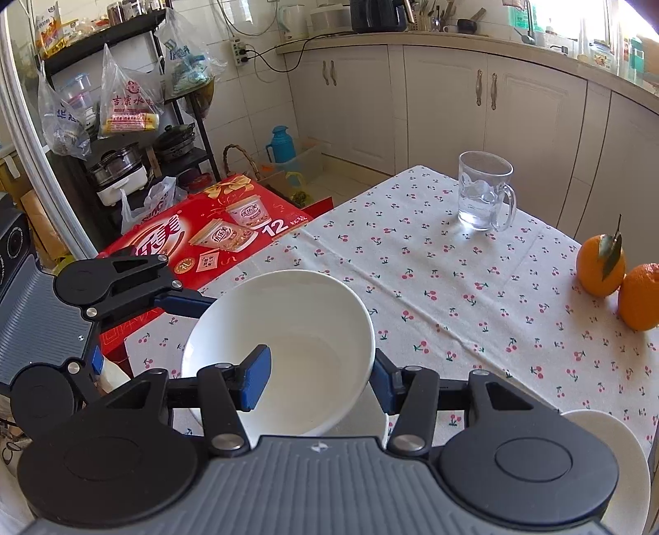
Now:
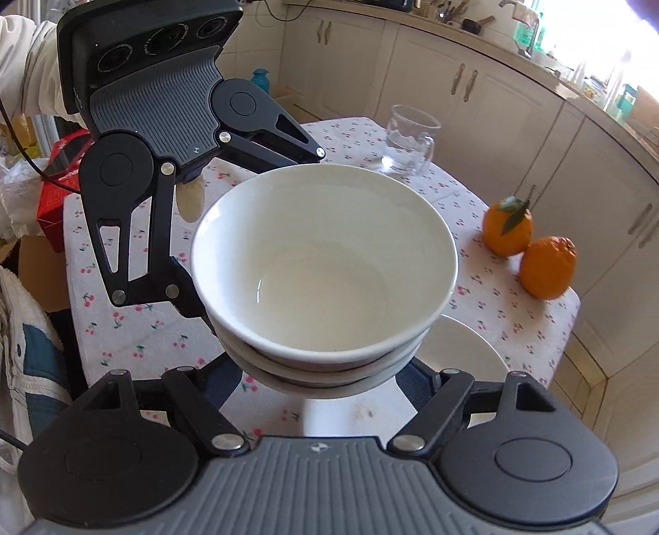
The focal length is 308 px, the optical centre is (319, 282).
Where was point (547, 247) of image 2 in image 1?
[643, 280]
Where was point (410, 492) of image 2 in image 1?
on the gripper
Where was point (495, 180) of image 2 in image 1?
[545, 184]
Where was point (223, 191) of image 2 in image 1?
hidden
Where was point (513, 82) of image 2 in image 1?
[534, 76]
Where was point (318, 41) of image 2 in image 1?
[326, 83]
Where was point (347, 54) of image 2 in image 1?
[360, 90]
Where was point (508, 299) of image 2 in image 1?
[616, 345]
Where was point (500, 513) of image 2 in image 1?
on the gripper
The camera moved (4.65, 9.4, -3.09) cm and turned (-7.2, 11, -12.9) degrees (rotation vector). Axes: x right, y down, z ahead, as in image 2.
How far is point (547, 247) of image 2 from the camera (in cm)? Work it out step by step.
In image 1: (643, 280)
Lens distortion: too large to triangulate
Depth by eye ≈ 31.0 cm
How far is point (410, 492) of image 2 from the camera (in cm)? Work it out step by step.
In image 1: it moves with the camera, so can't triangulate
Depth by eye ≈ 4.1 cm
